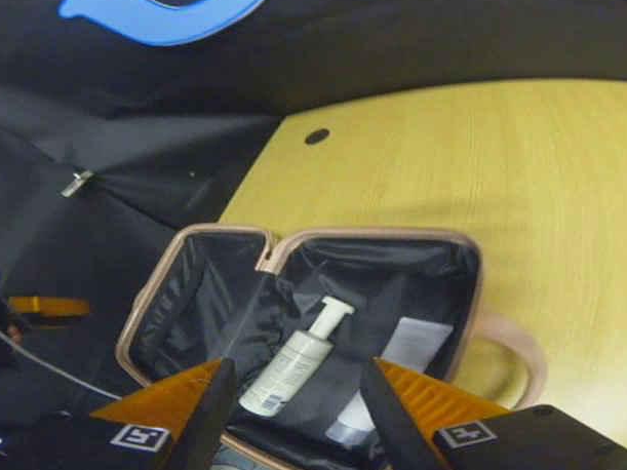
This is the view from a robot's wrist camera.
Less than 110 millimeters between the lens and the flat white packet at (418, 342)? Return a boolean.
False

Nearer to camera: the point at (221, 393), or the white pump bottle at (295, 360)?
The point at (221, 393).

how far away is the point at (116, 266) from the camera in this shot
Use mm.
667 millimeters.

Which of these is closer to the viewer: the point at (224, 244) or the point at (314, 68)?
The point at (224, 244).

